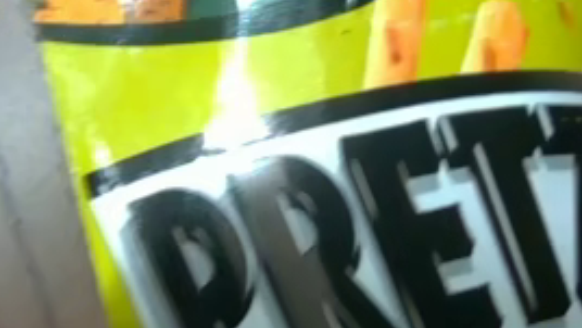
How far back from the lens is pixel [203, 90]? Reply in plain English.
Estimated at 72 millimeters.
Checking: how far is pixel [203, 90] from pixel [374, 318]? Reply in plain English.
29 millimeters or so.
How far apart are pixel [543, 296] and pixel [129, 174] in real space, point to point? Reply in plain English.
It's about 44 millimeters.
In this picture, how far from the camera is pixel [129, 174]? Reply in plain English.
That's 75 millimeters.
